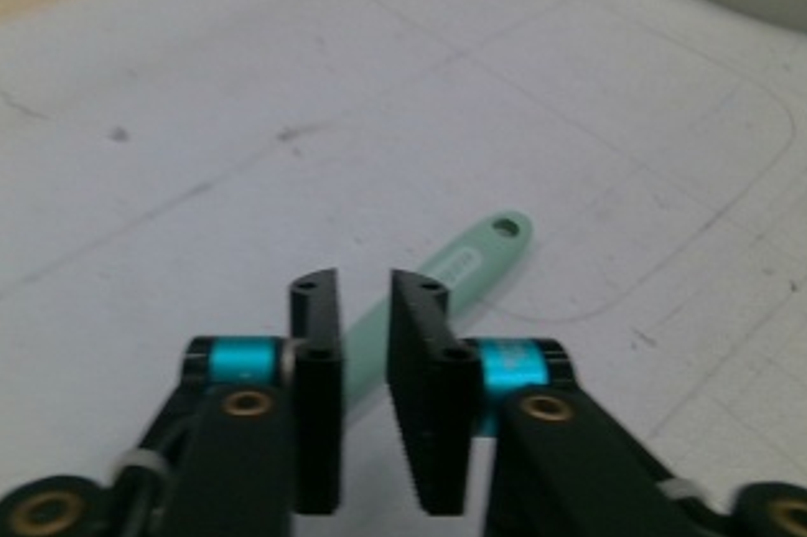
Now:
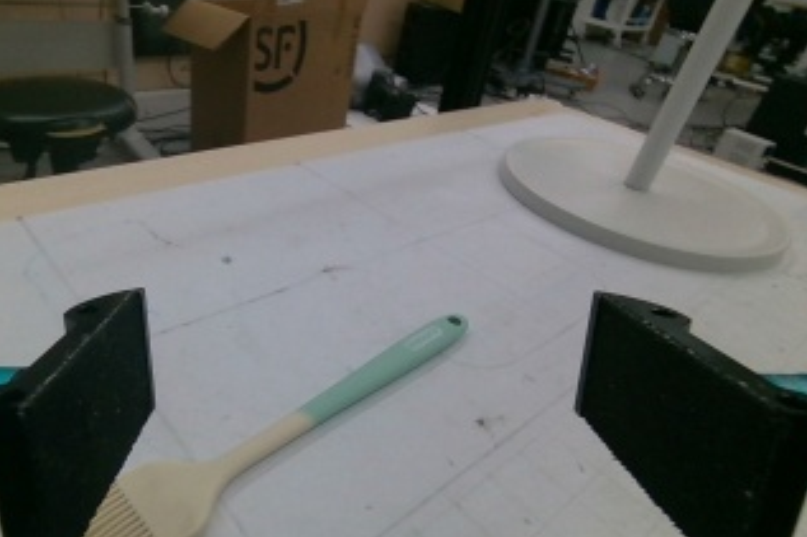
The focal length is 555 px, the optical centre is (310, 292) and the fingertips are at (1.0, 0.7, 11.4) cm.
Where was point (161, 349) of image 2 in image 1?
out of view
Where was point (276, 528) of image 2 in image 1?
out of view
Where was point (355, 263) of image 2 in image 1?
[337, 116]
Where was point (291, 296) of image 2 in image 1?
[220, 198]
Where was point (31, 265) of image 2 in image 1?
out of view
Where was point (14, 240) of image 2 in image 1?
out of view
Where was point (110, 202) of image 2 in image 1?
out of view
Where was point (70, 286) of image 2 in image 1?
out of view
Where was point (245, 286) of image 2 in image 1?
[143, 186]
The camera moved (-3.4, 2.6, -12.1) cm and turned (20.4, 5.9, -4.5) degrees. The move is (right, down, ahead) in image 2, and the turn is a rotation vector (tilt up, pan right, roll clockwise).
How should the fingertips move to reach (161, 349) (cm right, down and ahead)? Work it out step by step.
In image 1: out of view, so can't triangulate
Depth by eye ≈ 23.7 cm
Right of the camera = (x − centre x) × depth ÷ focal length = (161 − 310) × 23.7 ÷ 555 = -6.4 cm
Down from the camera = (y − centre y) × depth ÷ focal length = (349 − 292) × 23.7 ÷ 555 = 2.4 cm
Offset = (right, down, depth) − fingertips = (-6.4, 2.4, 23.7) − (1.0, 0.7, 11.4) = (-7.4, 1.7, 12.3) cm
Between the fingers? no
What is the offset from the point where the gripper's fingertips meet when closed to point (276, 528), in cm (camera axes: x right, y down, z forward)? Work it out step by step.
In image 1: out of view, so can't triangulate
Depth by eye ≈ 17.6 cm
Right of the camera = (x − centre x) × depth ÷ focal length = (276 − 310) × 17.6 ÷ 555 = -1.1 cm
Down from the camera = (y − centre y) × depth ÷ focal length = (528 − 292) × 17.6 ÷ 555 = 7.5 cm
Offset = (right, down, depth) − fingertips = (-1.1, 7.5, 17.6) − (1.0, 0.7, 11.4) = (-2.1, 6.8, 6.2) cm
Between the fingers? no
